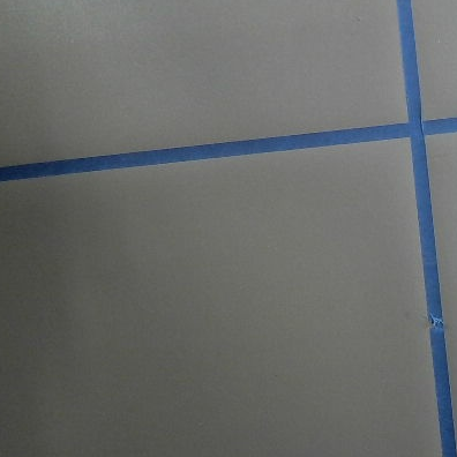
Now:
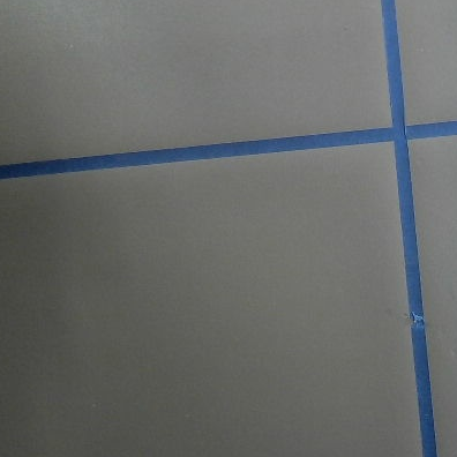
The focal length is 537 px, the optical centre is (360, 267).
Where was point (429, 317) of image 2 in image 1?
[449, 320]
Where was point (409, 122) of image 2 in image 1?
[425, 118]
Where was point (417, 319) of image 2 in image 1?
[436, 321]
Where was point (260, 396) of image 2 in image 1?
[274, 402]
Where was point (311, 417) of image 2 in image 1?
[327, 423]
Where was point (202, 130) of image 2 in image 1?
[210, 128]
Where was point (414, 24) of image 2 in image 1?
[431, 14]
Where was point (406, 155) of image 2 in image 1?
[423, 151]
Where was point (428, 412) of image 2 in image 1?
[448, 417]
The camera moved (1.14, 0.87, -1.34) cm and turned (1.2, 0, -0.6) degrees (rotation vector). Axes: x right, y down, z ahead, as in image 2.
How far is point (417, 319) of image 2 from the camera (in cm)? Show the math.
In image 1: (436, 321)
Lens distortion: small
Corrected for the turn = (436, 321) rotated by (-1.2, 0, 0.6) degrees = (436, 333)
Parallax in x = 436 - 417 = 19 px
Pixels from centre = 436 - 360 = 76 px
Depth = (focal length * move right - pixels from centre * move ahead) / parallax = (537 * 1.14 - 76 * (-1.34)) / 19 = (612.18 - (-101.84)) / 19 = 714.02 / 19 = 37.6 cm
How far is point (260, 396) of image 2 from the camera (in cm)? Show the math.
In image 1: (274, 402)
Lens distortion: small
Corrected for the turn = (274, 402) rotated by (-1.2, 0, 0.6) degrees = (272, 413)
Parallax in y = 413 - 396 = 17 px
Pixels from centre = 413 - 267 = 146 px
Depth = (focal length * move down - pixels from centre * move ahead) / parallax = (537 * 0.87 - 146 * (-1.34)) / 17 = (467.19 - (-195.64)) / 17 = 662.83 / 17 = 39.0 cm
